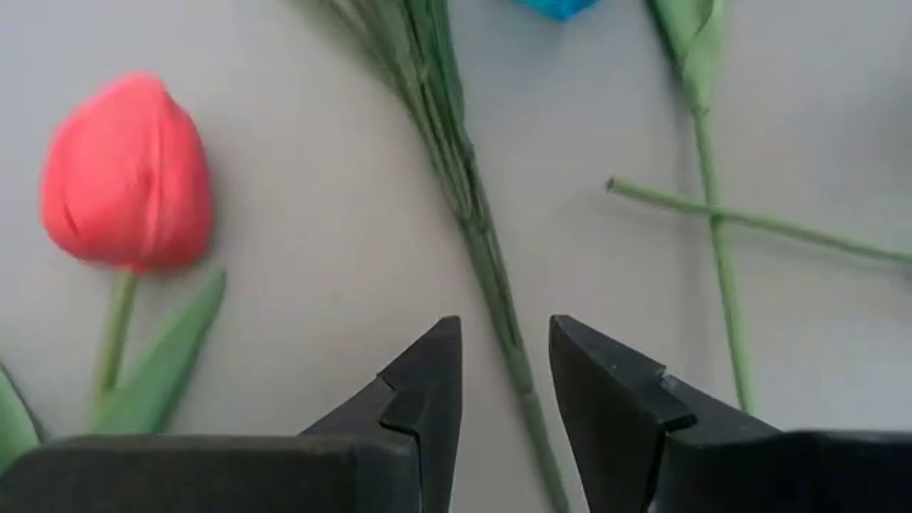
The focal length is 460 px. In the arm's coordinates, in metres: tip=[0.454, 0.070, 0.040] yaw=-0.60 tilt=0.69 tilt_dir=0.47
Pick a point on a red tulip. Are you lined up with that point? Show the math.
Red tulip: pixel (124, 187)
Going straight down, the gripper lands at: (448, 350)
Error right in the image ≈ -0.084 m
Error up in the image ≈ 0.032 m
Image right, in the arm's axes = (cos(yaw), sin(yaw)) = (cos(-0.60), sin(-0.60)) = (0.825, -0.565)
Image up, in the arm's axes = (-sin(yaw), cos(yaw)) = (0.565, 0.825)
Move = error right · image right + error up · image up = -0.084 · (0.825, -0.565) + 0.032 · (0.565, 0.825) = (-0.051, 0.074) m
Goal = tip + move = (0.454, 0.070) + (-0.051, 0.074) = (0.403, 0.144) m
Distance to move = √((-0.051)² + 0.074²) = 0.090 m
Lined up (within 0.02 m)? 0.090 ≥ 0.02, so no
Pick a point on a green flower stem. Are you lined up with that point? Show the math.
Green flower stem: pixel (124, 284)
Going straight down, the gripper lands at: (448, 350)
Error right in the image ≈ -0.087 m
Error up in the image ≈ 0.014 m
Image right, in the arm's axes = (cos(yaw), sin(yaw)) = (cos(-0.60), sin(-0.60)) = (0.825, -0.565)
Image up, in the arm's axes = (-sin(yaw), cos(yaw)) = (0.565, 0.825)
Move = error right · image right + error up · image up = -0.087 · (0.825, -0.565) + 0.014 · (0.565, 0.825) = (-0.064, 0.061) m
Goal = tip + move = (0.454, 0.070) + (-0.064, 0.061) = (0.390, 0.131) m
Distance to move = √((-0.064)² + 0.061²) = 0.088 m
Lined up (within 0.02 m)? 0.088 ≥ 0.02, so no
